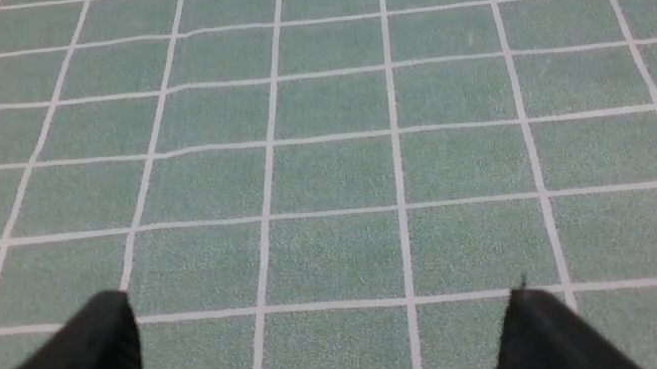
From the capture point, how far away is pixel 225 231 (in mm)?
326

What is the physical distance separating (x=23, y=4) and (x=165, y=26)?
83 mm

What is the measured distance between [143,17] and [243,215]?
0.144m

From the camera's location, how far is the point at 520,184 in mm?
325

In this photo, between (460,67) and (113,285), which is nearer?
(113,285)

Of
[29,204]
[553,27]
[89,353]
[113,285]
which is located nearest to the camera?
[89,353]

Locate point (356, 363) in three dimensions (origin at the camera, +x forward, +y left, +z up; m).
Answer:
(0.282, -0.009, -0.055)

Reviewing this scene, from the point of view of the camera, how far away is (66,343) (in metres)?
0.099

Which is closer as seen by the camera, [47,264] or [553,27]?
[47,264]

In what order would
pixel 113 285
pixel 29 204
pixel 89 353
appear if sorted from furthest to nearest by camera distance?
pixel 29 204
pixel 113 285
pixel 89 353

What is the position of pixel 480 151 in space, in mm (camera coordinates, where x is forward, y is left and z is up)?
(339, -56, 12)

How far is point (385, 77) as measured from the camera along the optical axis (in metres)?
0.373

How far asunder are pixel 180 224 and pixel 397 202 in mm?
79

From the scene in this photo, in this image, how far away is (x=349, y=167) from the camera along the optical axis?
0.341 metres

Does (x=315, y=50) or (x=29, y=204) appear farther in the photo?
(x=315, y=50)

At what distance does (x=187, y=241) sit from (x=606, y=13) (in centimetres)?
20.1

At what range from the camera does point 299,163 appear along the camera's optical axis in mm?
345

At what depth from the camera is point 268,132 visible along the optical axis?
14.16 inches

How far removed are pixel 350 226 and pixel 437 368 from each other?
64 mm

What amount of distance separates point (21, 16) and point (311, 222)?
20.9 cm

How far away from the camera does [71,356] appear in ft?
0.317

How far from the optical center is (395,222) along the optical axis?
0.319 meters

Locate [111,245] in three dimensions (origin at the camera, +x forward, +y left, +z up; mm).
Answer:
(328, 79, -22)
